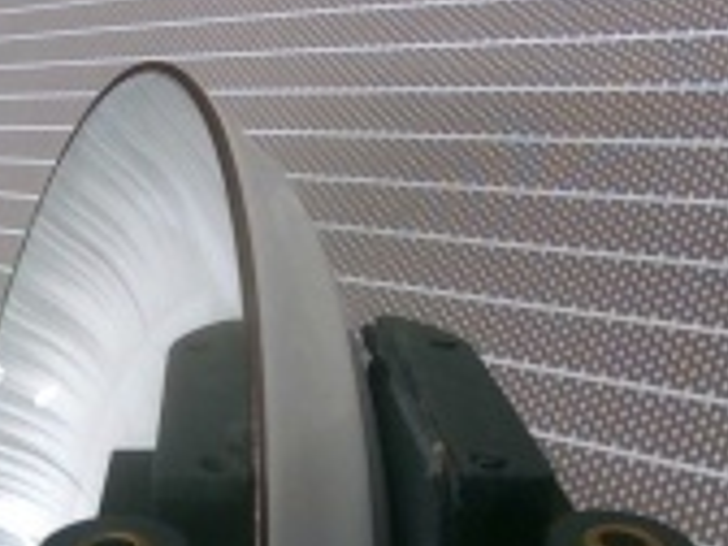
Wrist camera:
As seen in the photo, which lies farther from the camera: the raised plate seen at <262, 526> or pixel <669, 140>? pixel <669, 140>
